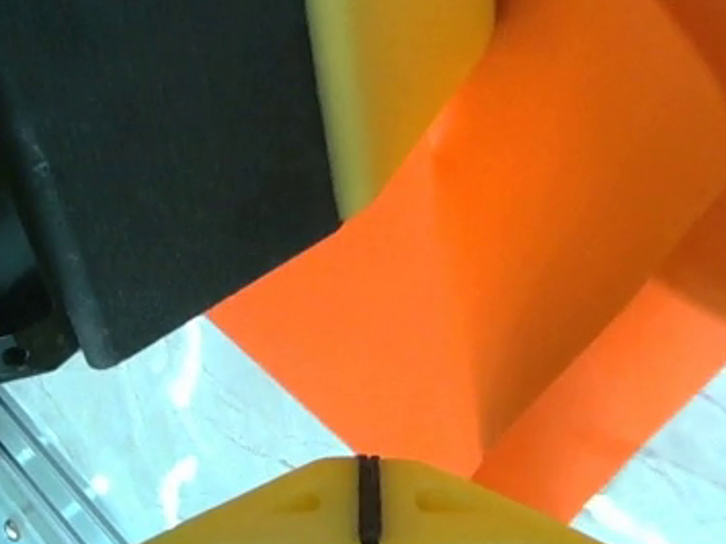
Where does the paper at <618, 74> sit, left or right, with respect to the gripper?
right

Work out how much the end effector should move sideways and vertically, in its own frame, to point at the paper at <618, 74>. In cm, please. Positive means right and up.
3.2, 4.1

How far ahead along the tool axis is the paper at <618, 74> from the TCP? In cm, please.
3.4

